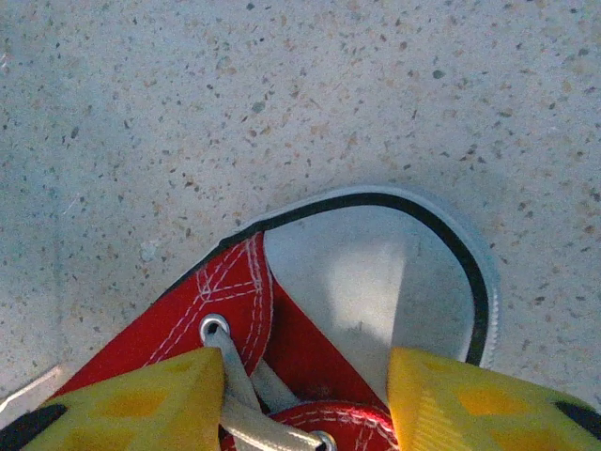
The camera sees the spot at pixel [209, 383] at a depth of 81 millimetres.
The camera sees the spot at pixel [475, 284] at a depth of 99 millimetres.
The camera sees the spot at pixel [168, 101] at a depth of 146 millimetres.
